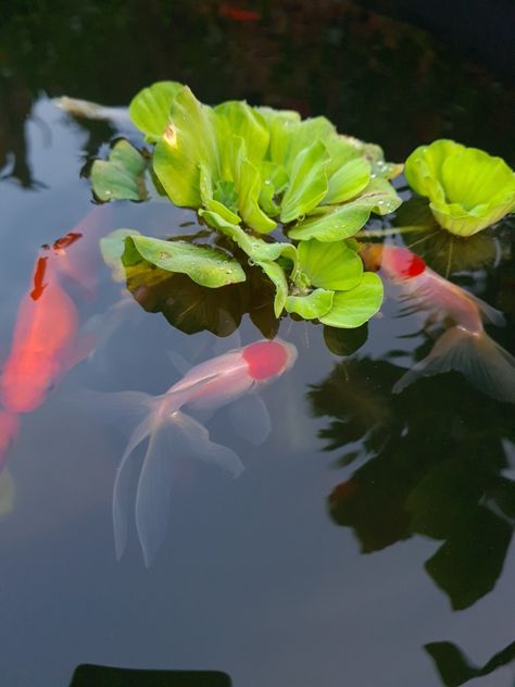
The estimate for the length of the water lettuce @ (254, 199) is 19.6 cm.
